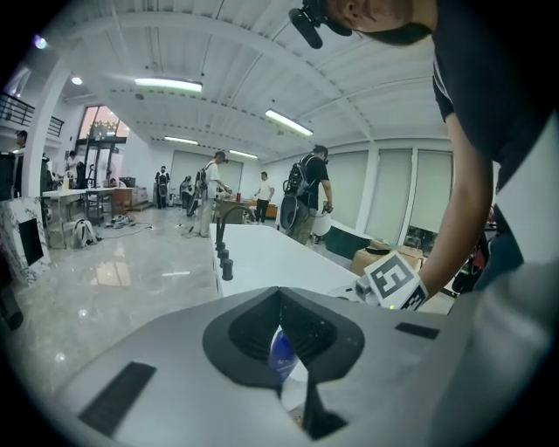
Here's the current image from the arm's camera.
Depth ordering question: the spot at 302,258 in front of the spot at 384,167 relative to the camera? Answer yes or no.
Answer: Yes.
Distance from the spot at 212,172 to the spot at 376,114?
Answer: About 3.41 m.
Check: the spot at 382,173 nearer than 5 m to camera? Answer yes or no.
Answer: Yes.
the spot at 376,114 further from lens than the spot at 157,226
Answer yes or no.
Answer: No.
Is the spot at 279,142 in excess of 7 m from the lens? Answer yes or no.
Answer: No.
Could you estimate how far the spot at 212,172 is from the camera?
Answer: About 2.17 m.
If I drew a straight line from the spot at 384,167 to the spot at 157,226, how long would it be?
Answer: About 5.47 m.
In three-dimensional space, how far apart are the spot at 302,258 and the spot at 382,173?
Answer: About 3.21 m.
